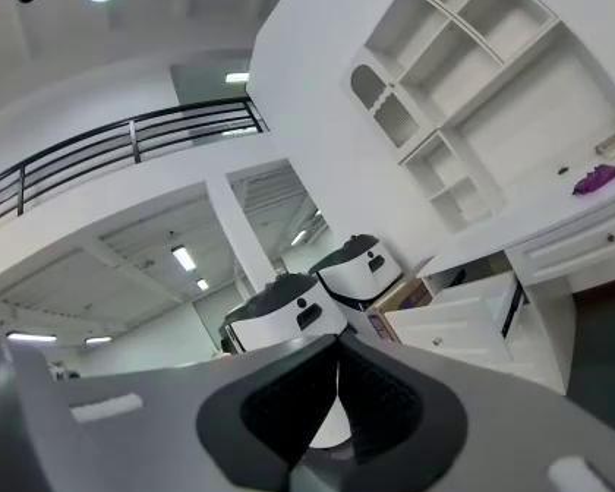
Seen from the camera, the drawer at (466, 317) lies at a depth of 0.45 meters.
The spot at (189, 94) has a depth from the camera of 3.56 meters.
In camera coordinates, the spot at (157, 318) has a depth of 5.96 meters.
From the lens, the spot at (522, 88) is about 0.55 meters away.
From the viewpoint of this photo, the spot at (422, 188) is 1.03 meters away.
